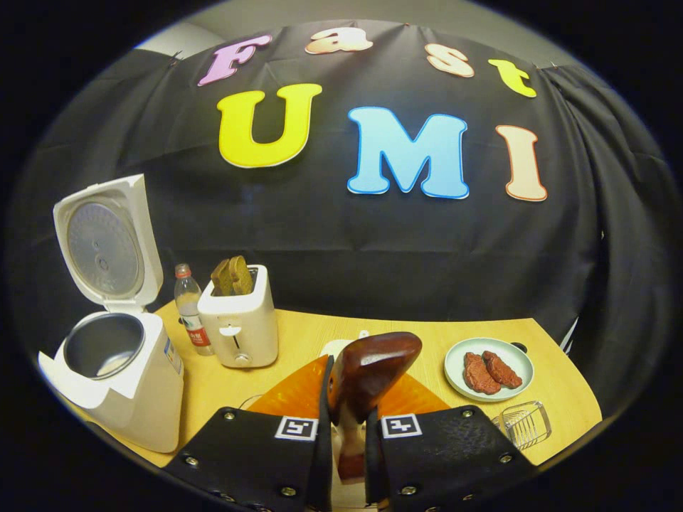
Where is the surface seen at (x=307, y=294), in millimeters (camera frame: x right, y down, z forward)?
(-102, 132, 680)

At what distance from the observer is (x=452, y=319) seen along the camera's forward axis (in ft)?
2.127

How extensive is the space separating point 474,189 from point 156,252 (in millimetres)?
761

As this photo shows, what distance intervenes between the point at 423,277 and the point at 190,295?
1.918ft

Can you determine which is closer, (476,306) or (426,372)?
(426,372)

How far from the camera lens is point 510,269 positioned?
1.911 ft

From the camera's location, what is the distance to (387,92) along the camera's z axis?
0.507 metres

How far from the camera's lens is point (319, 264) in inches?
25.68

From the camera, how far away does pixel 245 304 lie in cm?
32.9

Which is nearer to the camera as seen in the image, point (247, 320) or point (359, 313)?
point (247, 320)

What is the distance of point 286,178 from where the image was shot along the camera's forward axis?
0.594m

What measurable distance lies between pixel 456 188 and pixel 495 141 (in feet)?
0.822

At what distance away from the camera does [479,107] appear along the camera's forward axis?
0.485 metres

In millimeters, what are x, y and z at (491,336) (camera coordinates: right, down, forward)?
(367, 222, 442)

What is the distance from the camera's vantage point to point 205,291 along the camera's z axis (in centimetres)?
36.1

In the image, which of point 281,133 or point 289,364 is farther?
point 281,133

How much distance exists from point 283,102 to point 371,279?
66.4 cm

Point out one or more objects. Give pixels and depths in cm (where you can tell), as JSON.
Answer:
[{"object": "cooker", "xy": [120, 385]}, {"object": "small wire rack", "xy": [524, 425]}, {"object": "water bottle", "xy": [191, 320]}, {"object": "white toaster", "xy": [241, 327], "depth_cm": 32.1}, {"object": "white tray", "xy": [337, 347]}, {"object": "wooden table", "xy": [302, 342], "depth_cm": 46.4}]
